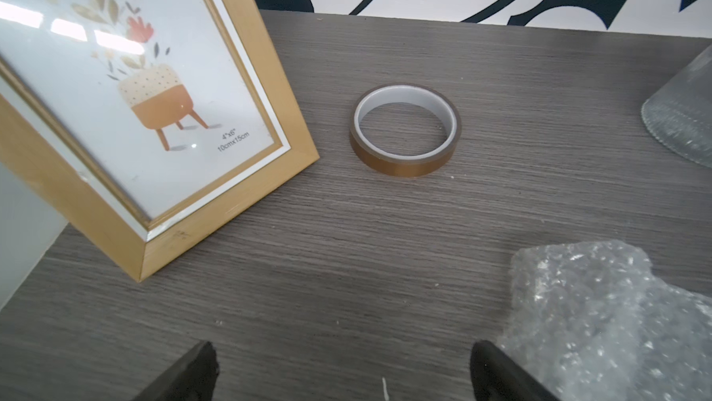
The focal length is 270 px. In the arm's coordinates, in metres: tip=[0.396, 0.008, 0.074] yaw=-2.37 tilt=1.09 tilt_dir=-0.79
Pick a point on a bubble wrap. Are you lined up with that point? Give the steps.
Bubble wrap: pixel (607, 332)
Going straight down, the gripper lands at: (341, 374)
Error right in the image ≈ 0.117 m
Error up in the image ≈ 0.011 m
Image right, in the arm's axes = (cos(yaw), sin(yaw)) = (cos(-2.37), sin(-2.37)) = (-0.717, -0.697)
Image up, in the arm's axes = (-sin(yaw), cos(yaw)) = (0.697, -0.717)
Move = error right × image right + error up × image up = 0.117 × (-0.717, -0.697) + 0.011 × (0.697, -0.717) = (-0.076, -0.089) m
Target = tip + move = (0.396, 0.008) + (-0.076, -0.089) = (0.320, -0.081) m
Length of the move = √((-0.076)² + (-0.089)²) = 0.117 m
Lined up (within 0.02 m)? 0.117 ≥ 0.02, so no
